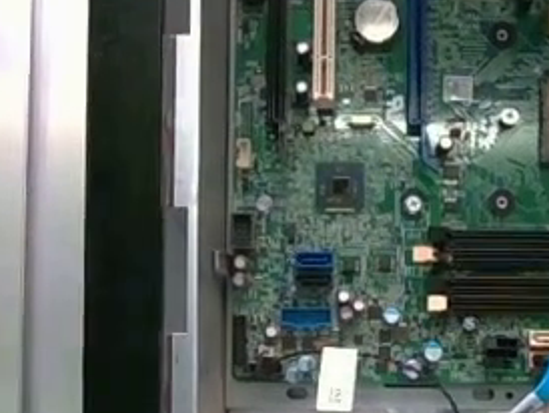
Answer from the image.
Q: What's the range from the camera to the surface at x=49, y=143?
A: 39.6 centimetres
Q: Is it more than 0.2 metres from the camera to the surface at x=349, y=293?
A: yes
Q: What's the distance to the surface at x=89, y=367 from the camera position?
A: 19.7 centimetres
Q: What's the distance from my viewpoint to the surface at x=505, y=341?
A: 32.0 centimetres
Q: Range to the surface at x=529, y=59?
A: 35.0 centimetres
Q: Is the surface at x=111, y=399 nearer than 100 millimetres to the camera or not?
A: no
